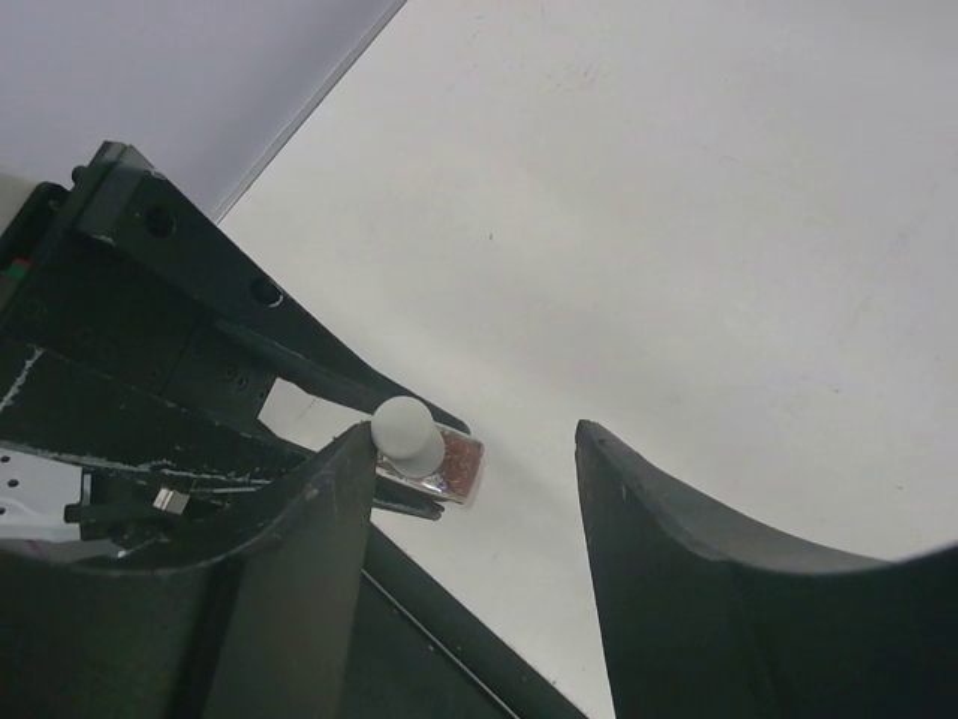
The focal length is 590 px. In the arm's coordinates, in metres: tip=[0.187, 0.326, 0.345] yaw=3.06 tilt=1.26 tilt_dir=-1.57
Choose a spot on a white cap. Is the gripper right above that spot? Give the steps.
White cap: pixel (407, 438)
Going straight down, the gripper lands at: (592, 540)
Error right in the image ≈ -0.016 m
Error up in the image ≈ 0.000 m
Image right, in the arm's axes = (cos(yaw), sin(yaw)) = (cos(3.06), sin(3.06)) = (-0.997, 0.082)
Image up, in the arm's axes = (-sin(yaw), cos(yaw)) = (-0.082, -0.997)
Move = error right * image right + error up * image up = -0.016 * (-0.997, 0.082) + 0.000 * (-0.082, -0.997) = (0.016, -0.001) m
New position = tip + move = (0.187, 0.326) + (0.016, -0.001) = (0.203, 0.325) m
Length of the move = sqrt(0.016^2 + (-0.001)^2) = 0.016 m
Lined up (within 0.02 m)? 0.016 < 0.02, so yes
